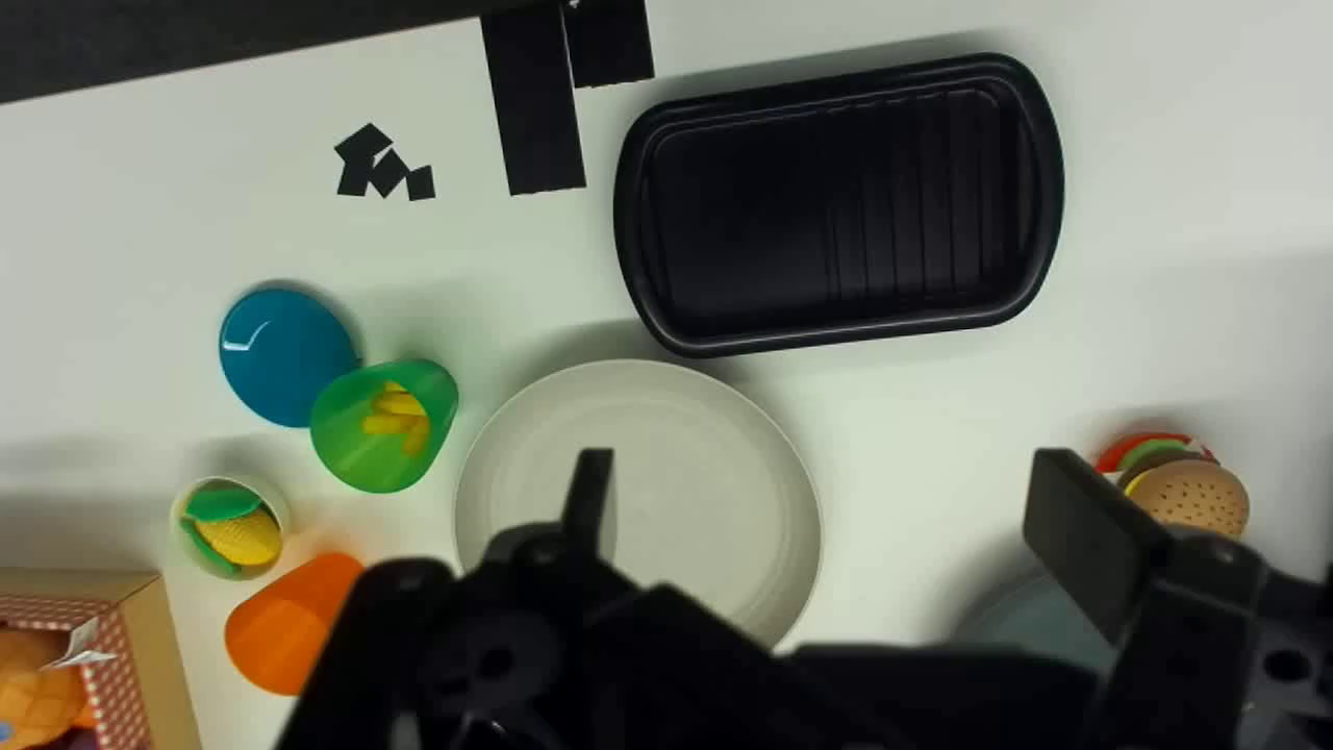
Query: If you measured straight from the green cup located at (340,423) to the plate located at (719,448) with a ruler, what would you get?
Result: 0.239 m
Query: Hey, how wide's the black tray located at (750,230)?
Result: 0.155 m
Query: What's the depth of the green cup located at (340,423) in this frame?
Result: 0.464 m
